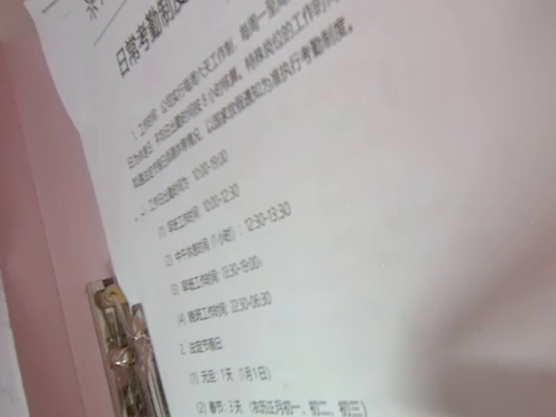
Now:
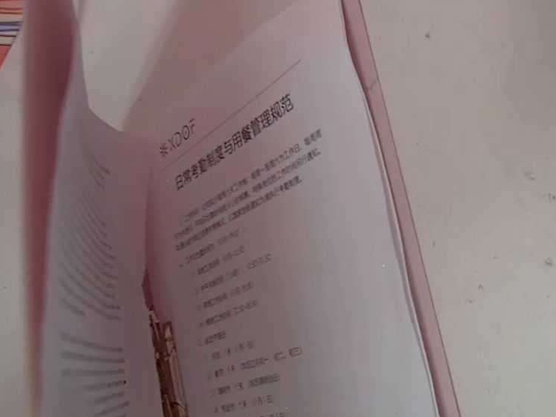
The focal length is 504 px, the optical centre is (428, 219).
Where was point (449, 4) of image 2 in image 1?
out of view
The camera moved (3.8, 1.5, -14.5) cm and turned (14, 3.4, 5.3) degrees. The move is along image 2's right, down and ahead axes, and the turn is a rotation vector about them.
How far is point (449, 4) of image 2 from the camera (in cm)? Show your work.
Same point in image 1: out of view, so can't triangulate
Estimated depth ≈ 20.6 cm
